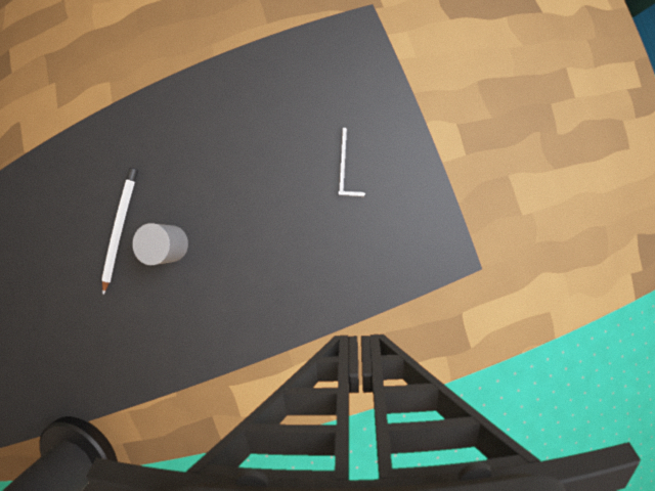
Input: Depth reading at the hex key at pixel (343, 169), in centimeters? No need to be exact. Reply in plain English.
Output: From where the picture was taken, the hex key at pixel (343, 169) is about 36 cm away.
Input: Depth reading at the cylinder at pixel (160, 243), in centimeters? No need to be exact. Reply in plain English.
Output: From where the picture was taken, the cylinder at pixel (160, 243) is about 31 cm away.
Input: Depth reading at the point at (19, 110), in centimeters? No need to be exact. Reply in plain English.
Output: From where the picture was taken, the point at (19, 110) is about 35 cm away.
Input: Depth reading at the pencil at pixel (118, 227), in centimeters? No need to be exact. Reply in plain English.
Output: From where the picture was taken, the pencil at pixel (118, 227) is about 35 cm away.
